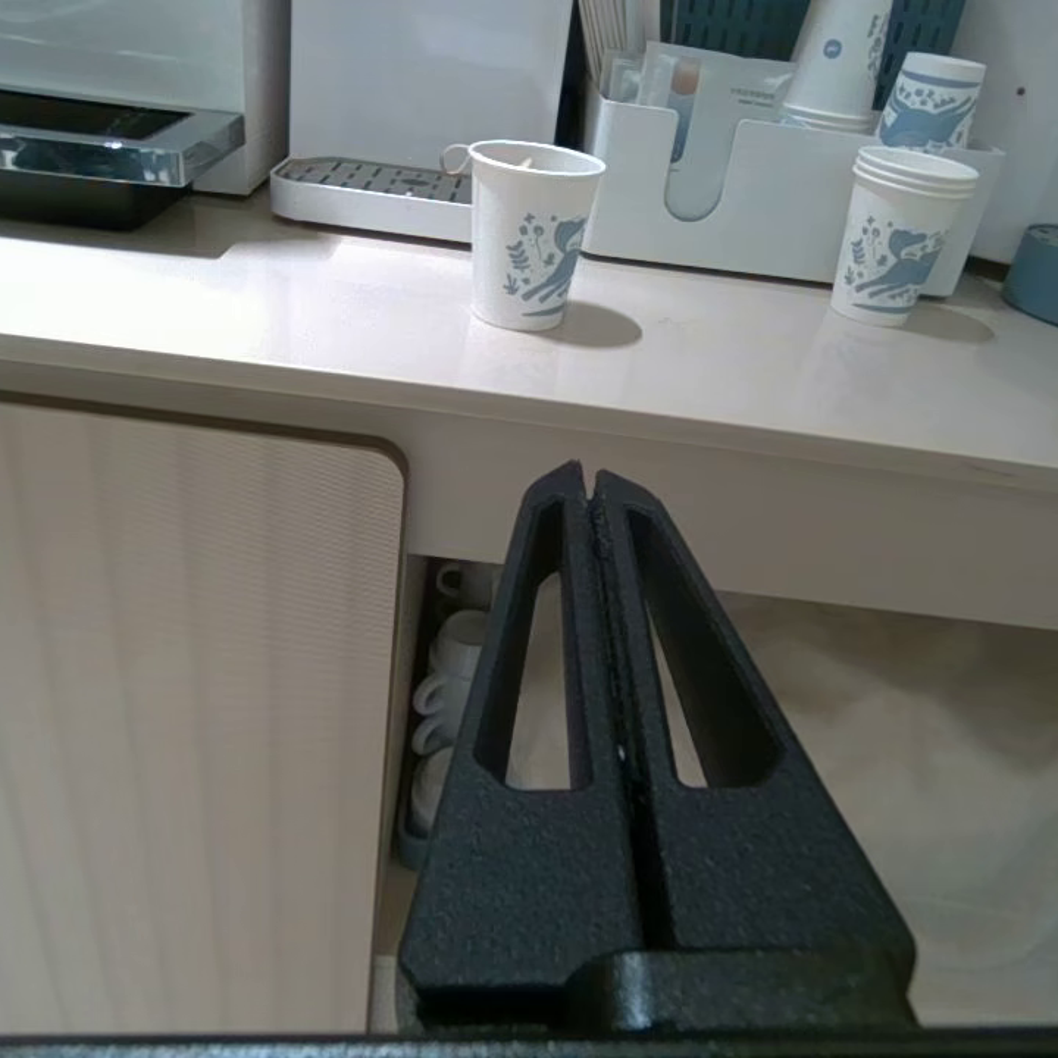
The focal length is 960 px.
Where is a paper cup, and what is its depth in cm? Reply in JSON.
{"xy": [939, 83], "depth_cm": 63.3}
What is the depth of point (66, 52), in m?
0.63
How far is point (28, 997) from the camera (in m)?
0.76
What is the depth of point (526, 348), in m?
0.52
